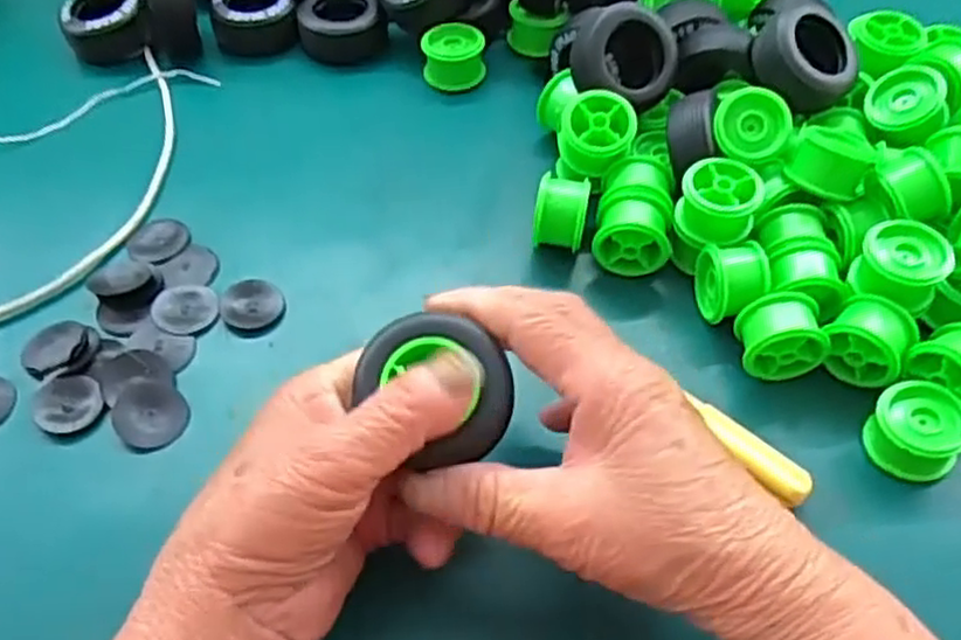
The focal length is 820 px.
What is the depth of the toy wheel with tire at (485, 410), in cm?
25.9
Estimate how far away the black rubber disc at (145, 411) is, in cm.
33.1
